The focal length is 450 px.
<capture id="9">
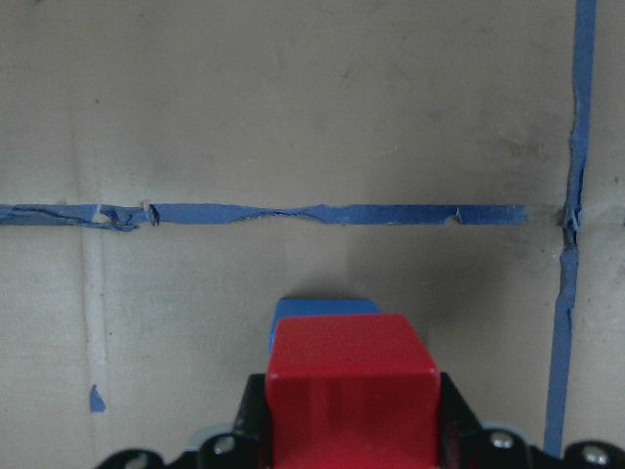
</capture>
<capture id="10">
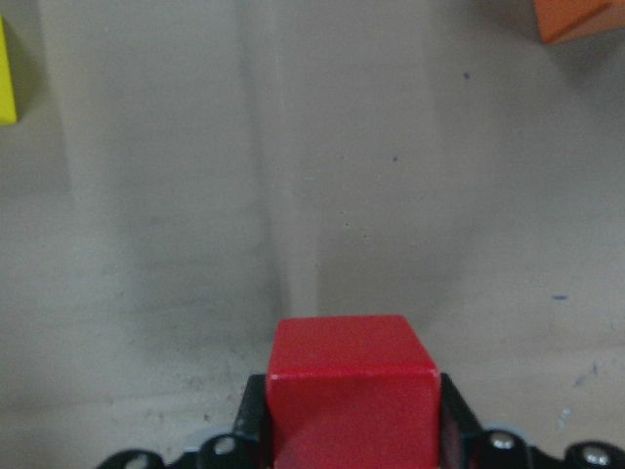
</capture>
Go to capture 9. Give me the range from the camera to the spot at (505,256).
Around 228mm.
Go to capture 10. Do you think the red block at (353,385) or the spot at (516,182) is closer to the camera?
The red block at (353,385).
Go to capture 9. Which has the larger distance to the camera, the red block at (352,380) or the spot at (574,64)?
The spot at (574,64).
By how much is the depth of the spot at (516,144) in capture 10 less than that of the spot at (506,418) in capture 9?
33mm.
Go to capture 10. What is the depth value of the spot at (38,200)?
Around 212mm.
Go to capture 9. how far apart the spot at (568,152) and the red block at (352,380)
Around 168mm.
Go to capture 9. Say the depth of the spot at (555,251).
Around 228mm.
